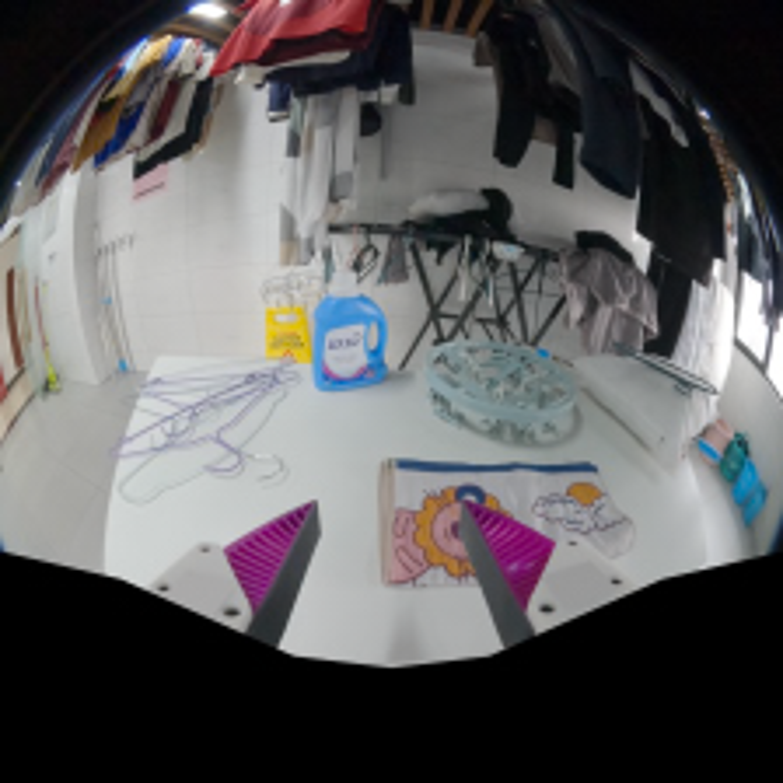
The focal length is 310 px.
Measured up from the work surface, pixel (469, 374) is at 1.8 in.
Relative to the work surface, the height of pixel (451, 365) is 1.7 in.
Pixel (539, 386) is 1.7 in above the work surface.
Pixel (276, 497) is 0.0 in above the work surface.
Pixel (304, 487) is 0.0 in above the work surface.
